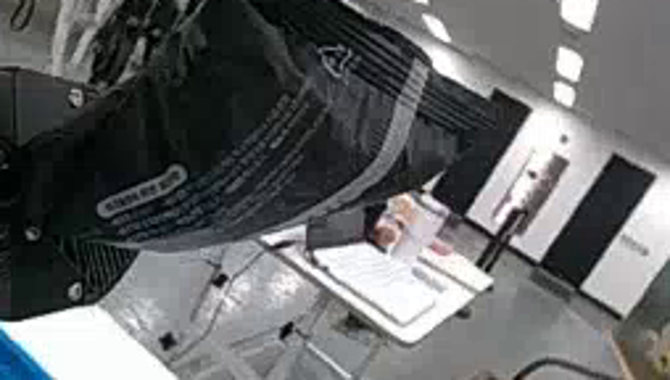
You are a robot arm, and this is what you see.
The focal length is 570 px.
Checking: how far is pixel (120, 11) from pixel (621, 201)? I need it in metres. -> 8.03 m
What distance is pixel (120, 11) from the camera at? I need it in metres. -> 3.09 m
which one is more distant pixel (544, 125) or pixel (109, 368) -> Pixel (544, 125)
